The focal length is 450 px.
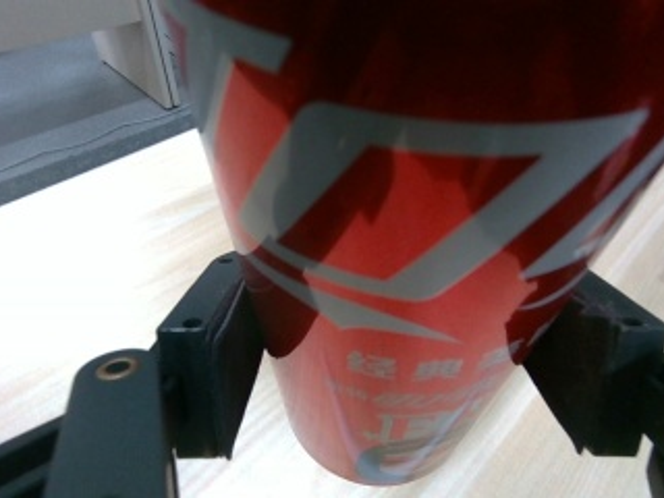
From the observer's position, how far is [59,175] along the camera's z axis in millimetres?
1396

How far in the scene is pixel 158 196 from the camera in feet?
1.330

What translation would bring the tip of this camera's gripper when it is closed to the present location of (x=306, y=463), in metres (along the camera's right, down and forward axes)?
(-0.030, 0.113, 0.141)

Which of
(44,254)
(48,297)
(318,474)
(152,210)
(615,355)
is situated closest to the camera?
(615,355)

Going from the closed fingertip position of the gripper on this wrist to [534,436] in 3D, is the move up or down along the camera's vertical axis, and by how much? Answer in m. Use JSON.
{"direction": "down", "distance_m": 0.107}

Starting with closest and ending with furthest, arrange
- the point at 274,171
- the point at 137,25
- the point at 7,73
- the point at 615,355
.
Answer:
1. the point at 274,171
2. the point at 615,355
3. the point at 137,25
4. the point at 7,73

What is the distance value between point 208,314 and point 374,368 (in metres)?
0.029

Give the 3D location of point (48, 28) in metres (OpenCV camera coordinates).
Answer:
(-0.796, -0.623, 1.302)

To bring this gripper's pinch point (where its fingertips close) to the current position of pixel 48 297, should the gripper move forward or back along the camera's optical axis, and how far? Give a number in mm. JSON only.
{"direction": "forward", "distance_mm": 214}

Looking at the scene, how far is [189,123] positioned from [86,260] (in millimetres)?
1380

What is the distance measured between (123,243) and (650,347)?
0.367 m

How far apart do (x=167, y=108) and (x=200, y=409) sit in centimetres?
178.2

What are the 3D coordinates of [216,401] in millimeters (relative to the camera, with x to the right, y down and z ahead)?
(-18, 24, 73)

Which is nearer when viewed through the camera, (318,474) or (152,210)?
(318,474)

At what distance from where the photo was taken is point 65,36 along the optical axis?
134.6 cm

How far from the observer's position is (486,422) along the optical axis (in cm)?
27.3

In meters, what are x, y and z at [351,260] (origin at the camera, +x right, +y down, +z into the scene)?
(0.002, 0.001, 0.050)

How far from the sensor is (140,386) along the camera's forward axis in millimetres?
63

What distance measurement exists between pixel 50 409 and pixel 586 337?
0.978 ft

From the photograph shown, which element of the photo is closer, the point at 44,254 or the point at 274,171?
the point at 274,171

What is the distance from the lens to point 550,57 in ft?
0.102

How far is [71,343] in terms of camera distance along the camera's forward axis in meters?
0.303

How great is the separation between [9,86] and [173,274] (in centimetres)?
186.5

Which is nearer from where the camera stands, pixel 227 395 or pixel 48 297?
pixel 227 395

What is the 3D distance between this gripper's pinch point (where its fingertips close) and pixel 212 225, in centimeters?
29.3

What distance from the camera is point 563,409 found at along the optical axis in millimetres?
81

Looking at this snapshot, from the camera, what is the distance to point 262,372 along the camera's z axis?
29.2 cm
